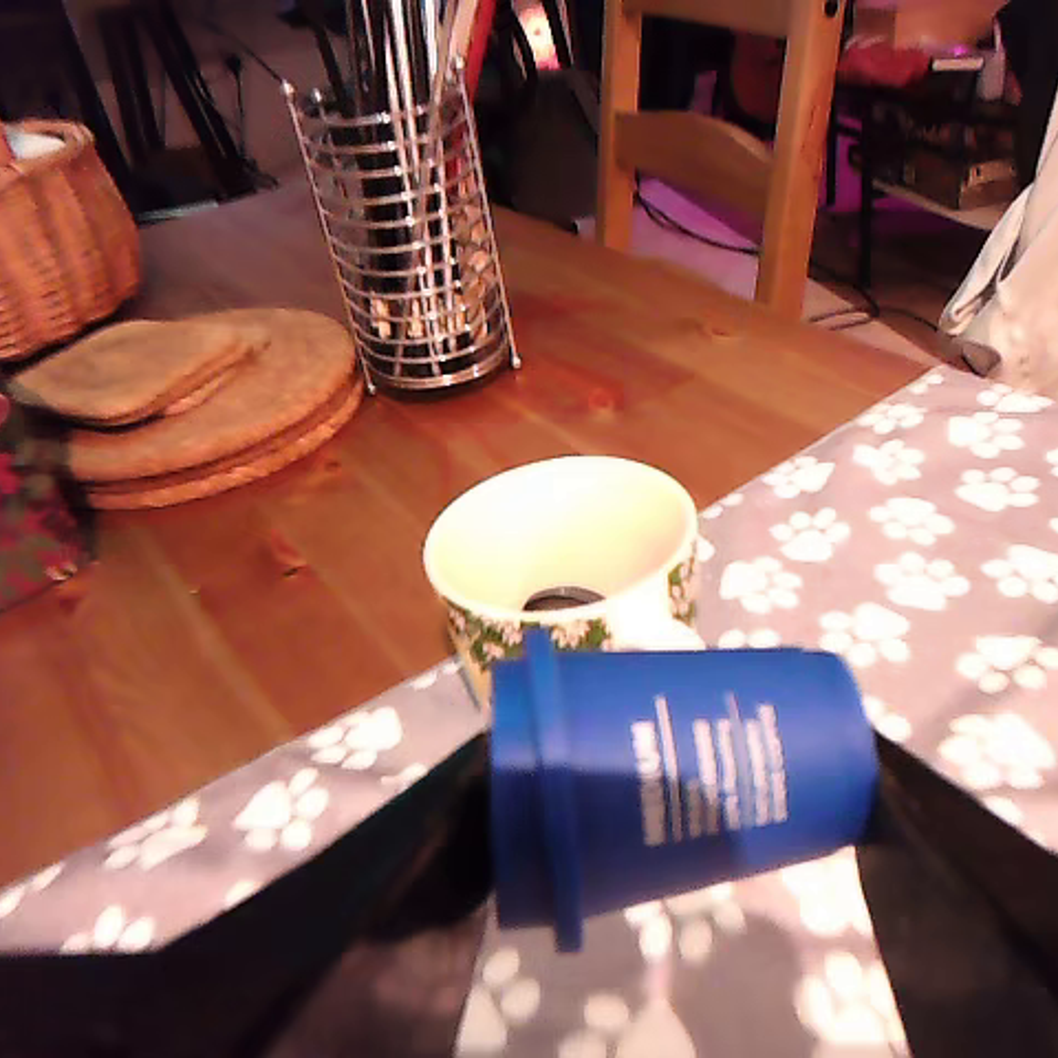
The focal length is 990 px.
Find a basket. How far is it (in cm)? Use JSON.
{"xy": [20, 232], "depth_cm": 61.4}
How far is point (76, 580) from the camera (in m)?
0.452
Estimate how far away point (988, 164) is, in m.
2.149
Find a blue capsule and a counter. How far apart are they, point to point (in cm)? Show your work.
Blue capsule: at (682, 783), depth ~ 10.3 cm
Counter: at (252, 640), depth ~ 40.2 cm
Gap in the image plane ~ 15.9 cm
Depth gap = 40.2 - 10.3 = 29.9 cm
Straight-line distance = sqrt(gap in the image plane**2 + depth gap**2) = sqrt(15.9**2 + 29.9**2) = 33.9 cm
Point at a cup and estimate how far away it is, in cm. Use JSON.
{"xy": [556, 552], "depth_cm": 34.5}
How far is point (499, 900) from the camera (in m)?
0.101
